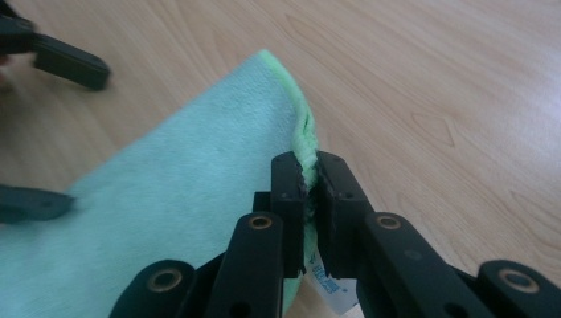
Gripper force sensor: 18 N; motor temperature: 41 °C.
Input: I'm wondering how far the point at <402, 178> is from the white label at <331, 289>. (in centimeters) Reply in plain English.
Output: About 8.1 centimeters apart.
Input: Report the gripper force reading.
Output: 18 N
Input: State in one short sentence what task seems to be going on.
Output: A gripper is grasping a cloth by its edge, perhaps to fold or move it.
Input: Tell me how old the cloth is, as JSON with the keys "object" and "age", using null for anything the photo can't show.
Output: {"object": "cloth", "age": null}
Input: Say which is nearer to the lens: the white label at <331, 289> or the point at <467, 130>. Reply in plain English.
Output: The white label at <331, 289>, by the look of it.
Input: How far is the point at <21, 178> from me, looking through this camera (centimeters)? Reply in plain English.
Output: Roughly 17.2 centimeters from the viewpoint.
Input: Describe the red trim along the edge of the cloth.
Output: The trim along the cloth's edge is green, not red.
